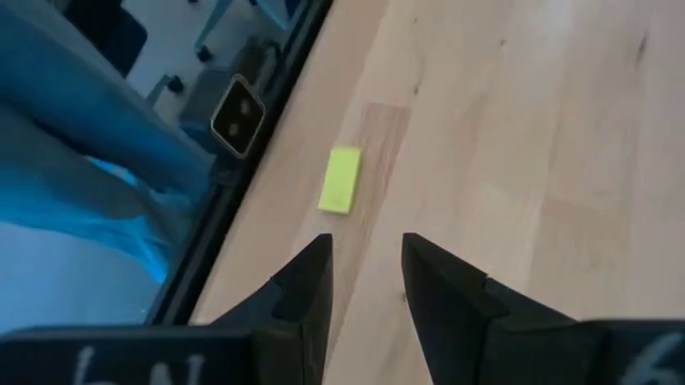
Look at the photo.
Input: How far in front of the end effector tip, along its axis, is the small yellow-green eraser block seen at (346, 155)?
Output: 140 mm.
